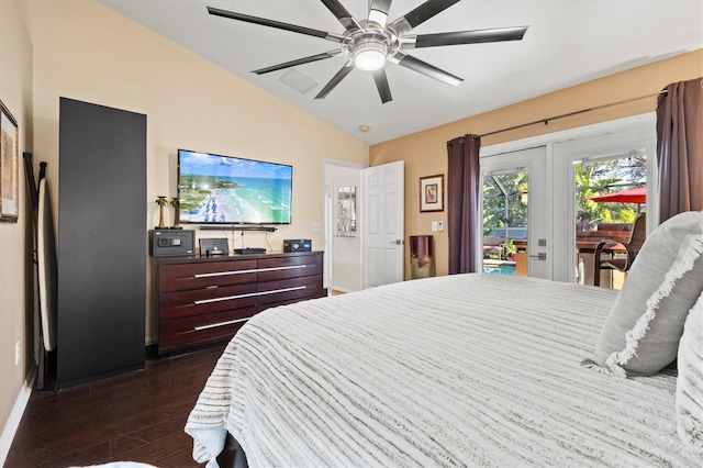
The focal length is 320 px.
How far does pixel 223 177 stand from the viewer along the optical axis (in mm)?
3391

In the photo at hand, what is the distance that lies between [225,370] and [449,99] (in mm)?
3280

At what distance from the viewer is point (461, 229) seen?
11.7 ft

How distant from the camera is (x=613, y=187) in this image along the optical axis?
2.76 meters

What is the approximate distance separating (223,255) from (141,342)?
99 cm

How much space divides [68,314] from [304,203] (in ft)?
8.54

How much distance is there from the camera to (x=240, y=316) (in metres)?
3.12

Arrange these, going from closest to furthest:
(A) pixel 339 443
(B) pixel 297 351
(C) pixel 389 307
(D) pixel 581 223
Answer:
1. (A) pixel 339 443
2. (B) pixel 297 351
3. (C) pixel 389 307
4. (D) pixel 581 223

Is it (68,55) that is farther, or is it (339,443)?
(68,55)

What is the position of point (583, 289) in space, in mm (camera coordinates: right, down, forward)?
(1292, 309, 1761)

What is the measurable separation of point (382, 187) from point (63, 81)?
351 centimetres

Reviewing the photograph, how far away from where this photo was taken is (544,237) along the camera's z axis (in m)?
3.12

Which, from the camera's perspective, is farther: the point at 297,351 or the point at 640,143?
the point at 640,143

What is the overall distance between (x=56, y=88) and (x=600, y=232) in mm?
4777

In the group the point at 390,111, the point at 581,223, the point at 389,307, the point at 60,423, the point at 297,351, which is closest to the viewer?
the point at 297,351

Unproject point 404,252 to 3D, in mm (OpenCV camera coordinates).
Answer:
(740, 252, 4398)

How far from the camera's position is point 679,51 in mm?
2332

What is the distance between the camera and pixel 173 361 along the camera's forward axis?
274cm

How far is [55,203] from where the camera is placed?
255cm

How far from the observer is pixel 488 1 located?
83.7 inches

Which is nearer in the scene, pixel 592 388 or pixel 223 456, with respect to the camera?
pixel 592 388

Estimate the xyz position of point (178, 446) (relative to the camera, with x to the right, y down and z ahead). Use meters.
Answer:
(-0.91, 1.12, 1.67)

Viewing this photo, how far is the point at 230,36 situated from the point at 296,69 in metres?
0.66
